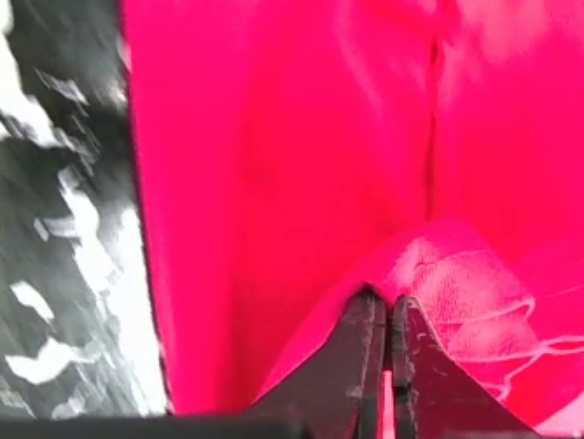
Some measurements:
Compute the depth of the surface at (x=233, y=161) in camera coordinates. Use inches. Format: JSON
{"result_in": 8.4}

Compute the depth of the surface at (x=327, y=27) in camera coordinates. Use inches. Format: JSON
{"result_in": 8.2}

Compute the depth of the surface at (x=424, y=153) in camera coordinates. Use inches. Format: JSON
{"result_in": 9.2}

Compute the depth of the surface at (x=189, y=2) in camera coordinates. Use inches. Format: JSON
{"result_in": 7.8}

Compute the depth of the surface at (x=184, y=284) in camera coordinates. Use inches. Format: JSON
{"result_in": 8.8}

